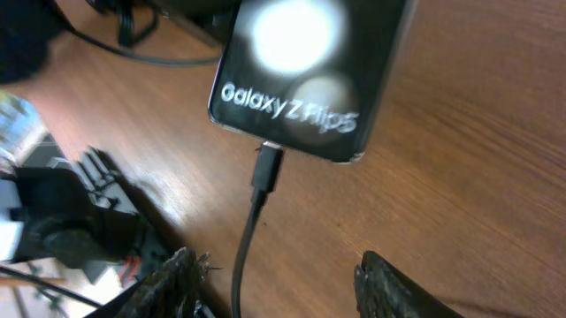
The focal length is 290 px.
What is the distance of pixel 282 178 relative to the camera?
14.42 inches

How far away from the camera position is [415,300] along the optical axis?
0.201ft

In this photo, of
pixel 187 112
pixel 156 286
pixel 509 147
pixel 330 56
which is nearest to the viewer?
pixel 156 286

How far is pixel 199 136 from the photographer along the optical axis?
439mm

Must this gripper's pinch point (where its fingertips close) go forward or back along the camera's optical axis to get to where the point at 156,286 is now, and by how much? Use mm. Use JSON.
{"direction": "back", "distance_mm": 29}

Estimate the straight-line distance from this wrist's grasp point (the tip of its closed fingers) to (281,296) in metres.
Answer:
0.249

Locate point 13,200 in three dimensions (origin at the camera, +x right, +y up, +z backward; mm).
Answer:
(-230, -37, -245)

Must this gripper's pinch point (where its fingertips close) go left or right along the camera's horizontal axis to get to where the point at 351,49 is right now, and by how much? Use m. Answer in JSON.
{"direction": "right", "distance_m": 0.025}

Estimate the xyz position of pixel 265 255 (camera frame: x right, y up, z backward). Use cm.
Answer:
(-1.7, -11.5, -33.7)

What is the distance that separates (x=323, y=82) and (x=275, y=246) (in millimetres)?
268

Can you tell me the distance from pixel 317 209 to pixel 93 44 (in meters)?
0.639

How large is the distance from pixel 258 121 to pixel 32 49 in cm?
15.2

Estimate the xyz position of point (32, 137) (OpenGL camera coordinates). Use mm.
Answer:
(-1699, 142, -1945)

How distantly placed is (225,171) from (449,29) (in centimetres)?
34.9

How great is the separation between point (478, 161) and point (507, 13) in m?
0.201

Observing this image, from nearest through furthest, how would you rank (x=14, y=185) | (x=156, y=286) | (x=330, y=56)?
(x=156, y=286) < (x=330, y=56) < (x=14, y=185)

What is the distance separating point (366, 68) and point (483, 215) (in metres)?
0.265

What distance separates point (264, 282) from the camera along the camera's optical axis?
0.326 meters

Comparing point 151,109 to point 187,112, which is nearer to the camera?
point 187,112

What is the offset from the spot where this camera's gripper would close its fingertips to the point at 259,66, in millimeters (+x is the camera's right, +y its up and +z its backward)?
(-8, 72, -22)

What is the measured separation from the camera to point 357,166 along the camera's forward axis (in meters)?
0.340

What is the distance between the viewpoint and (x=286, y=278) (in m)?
0.320

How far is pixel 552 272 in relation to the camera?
0.248m

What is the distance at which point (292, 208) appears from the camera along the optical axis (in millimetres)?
348

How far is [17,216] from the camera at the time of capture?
237mm

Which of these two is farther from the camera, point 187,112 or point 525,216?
point 187,112

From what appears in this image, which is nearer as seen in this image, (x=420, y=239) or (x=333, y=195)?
(x=420, y=239)
